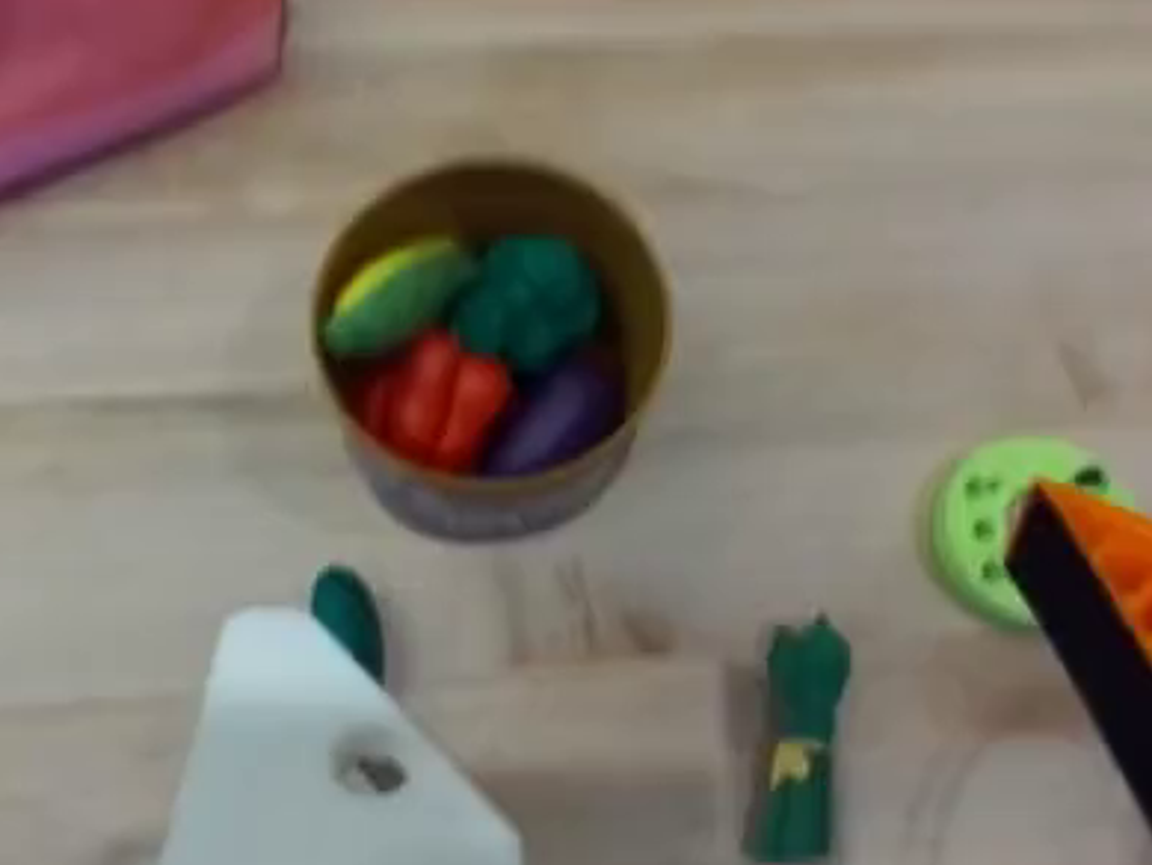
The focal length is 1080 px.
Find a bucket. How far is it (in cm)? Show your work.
Position in the image: (496, 342)
Endpoints: (433, 172), (563, 518)
Apparent span = √((563 - 433)² + (518 - 172)²) = 370 px
True span ≈ 15.4 cm
Distance from the camera = focal length × true span / apparent span = 1080 × 15.4 / 370 = 45.0 cm
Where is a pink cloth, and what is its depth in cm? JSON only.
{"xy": [16, 90], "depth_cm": 50.9}
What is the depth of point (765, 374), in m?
0.53
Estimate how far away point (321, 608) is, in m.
0.46
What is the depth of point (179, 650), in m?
0.47
